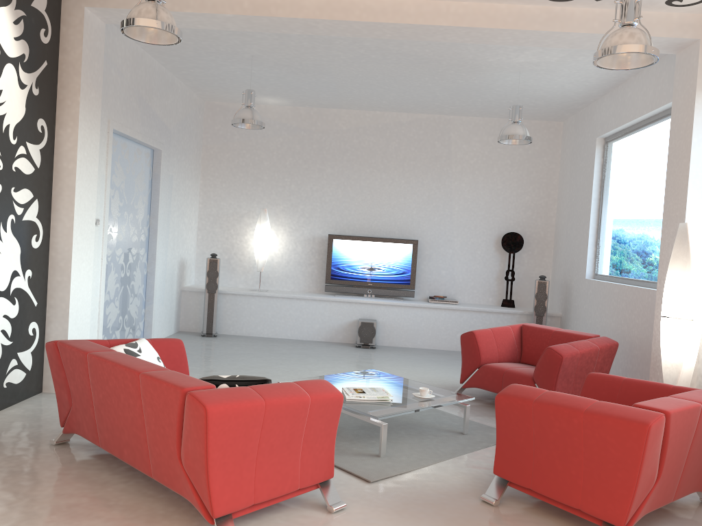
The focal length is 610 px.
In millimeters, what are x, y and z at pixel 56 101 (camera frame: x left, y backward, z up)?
(2497, -5155, 1375)

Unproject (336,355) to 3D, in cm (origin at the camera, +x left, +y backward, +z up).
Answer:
(18, -781, -119)

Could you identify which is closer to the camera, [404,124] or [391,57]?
[391,57]

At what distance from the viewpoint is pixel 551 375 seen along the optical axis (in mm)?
5188

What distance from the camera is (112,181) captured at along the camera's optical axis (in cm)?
654

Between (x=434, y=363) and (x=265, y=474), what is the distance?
194 inches

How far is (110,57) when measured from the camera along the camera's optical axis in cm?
610

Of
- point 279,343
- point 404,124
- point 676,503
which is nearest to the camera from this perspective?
point 676,503

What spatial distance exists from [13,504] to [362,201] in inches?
271

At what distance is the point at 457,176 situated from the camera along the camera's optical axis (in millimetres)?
9304

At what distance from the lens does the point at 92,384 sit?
137 inches

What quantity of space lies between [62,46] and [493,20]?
11.9 ft

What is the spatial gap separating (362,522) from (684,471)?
1769 mm

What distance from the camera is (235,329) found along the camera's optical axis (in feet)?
29.2

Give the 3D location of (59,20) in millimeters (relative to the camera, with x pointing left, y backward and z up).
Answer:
(2454, -5126, 2043)

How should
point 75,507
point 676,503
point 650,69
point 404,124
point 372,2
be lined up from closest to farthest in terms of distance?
point 75,507, point 676,503, point 372,2, point 650,69, point 404,124

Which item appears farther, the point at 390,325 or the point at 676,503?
the point at 390,325

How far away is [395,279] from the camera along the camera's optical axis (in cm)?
915

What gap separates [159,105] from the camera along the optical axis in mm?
7531

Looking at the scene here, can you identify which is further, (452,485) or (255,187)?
(255,187)

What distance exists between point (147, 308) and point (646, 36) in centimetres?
629

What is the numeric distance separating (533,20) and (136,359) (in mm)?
4019

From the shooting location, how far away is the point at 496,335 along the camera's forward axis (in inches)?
239
